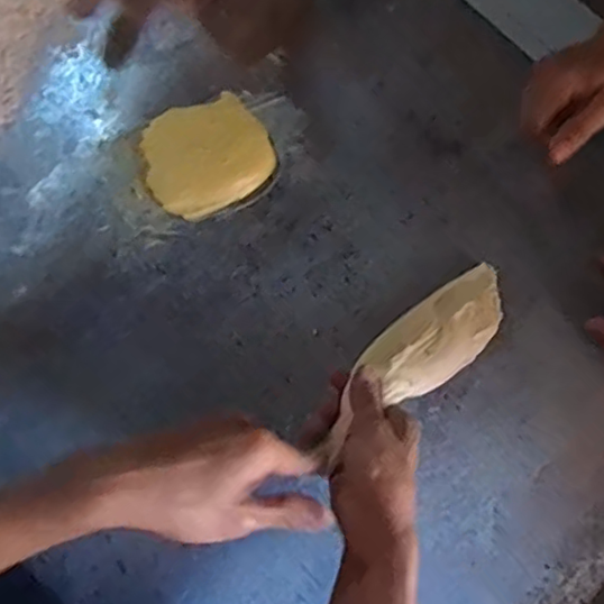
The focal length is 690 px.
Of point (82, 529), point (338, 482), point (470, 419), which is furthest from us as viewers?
point (470, 419)

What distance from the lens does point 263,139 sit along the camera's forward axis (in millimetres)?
626

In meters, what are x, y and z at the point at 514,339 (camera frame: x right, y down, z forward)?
(0.184, 0.033, 0.583)

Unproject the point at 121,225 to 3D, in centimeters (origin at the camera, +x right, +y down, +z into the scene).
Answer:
(-15.3, -6.6, 60.6)

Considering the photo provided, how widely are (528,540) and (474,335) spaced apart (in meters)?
0.172

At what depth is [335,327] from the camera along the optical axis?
586 mm

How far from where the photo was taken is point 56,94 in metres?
0.640

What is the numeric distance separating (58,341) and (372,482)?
0.292 metres

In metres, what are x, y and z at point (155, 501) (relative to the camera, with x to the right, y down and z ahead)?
(-0.080, 0.110, 0.388)

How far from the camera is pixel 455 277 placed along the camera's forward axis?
1.938ft

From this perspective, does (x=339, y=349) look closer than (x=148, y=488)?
No

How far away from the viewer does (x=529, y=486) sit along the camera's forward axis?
556 millimetres

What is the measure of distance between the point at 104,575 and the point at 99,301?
8.56 inches

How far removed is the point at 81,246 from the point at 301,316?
7.73 inches

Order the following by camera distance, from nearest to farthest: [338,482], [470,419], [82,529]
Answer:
1. [82,529]
2. [338,482]
3. [470,419]

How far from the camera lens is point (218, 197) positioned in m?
0.614

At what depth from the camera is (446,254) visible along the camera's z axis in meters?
0.602

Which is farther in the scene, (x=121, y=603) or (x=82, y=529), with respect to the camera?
(x=121, y=603)

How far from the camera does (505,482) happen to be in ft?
1.827

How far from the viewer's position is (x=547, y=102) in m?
0.573

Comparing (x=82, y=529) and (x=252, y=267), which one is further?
(x=252, y=267)

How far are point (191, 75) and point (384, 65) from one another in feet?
0.598

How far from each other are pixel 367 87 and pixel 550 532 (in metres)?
0.431
